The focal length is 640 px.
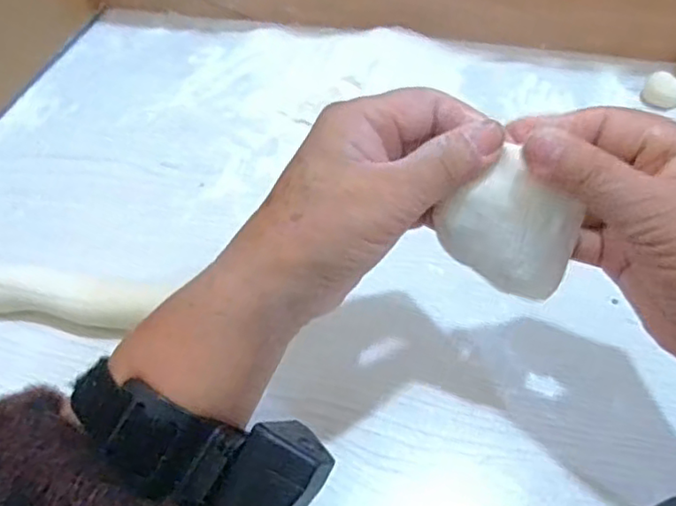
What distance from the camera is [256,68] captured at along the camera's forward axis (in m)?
0.529

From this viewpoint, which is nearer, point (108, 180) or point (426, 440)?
point (426, 440)

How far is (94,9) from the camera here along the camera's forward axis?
1.896 ft

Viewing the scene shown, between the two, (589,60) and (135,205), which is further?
(589,60)

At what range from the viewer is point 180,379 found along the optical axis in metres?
0.252

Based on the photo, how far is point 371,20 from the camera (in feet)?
1.783

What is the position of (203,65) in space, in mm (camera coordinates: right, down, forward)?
(-114, -159, 539)

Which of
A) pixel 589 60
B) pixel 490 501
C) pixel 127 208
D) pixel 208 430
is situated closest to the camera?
pixel 208 430

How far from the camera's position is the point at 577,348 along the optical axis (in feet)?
1.181

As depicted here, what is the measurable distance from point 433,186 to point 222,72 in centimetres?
32.2

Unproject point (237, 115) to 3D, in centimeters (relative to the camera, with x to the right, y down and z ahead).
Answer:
(-7.9, -10.8, 49.7)

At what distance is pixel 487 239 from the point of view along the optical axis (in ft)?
0.921

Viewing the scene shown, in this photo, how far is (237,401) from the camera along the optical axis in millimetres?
267

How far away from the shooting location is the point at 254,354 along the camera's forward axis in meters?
0.266

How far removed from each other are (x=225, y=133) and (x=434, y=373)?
0.816 feet

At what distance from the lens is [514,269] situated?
0.282m

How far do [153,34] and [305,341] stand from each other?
35.6 centimetres

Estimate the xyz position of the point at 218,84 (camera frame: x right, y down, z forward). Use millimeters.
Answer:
(-98, -138, 521)

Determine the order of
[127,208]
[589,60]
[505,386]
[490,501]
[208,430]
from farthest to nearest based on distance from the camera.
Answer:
[589,60], [127,208], [505,386], [490,501], [208,430]

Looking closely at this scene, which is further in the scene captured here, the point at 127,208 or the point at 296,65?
the point at 296,65

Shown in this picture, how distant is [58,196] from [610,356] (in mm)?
375

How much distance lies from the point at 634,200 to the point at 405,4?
0.348 meters

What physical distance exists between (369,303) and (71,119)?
0.293 metres
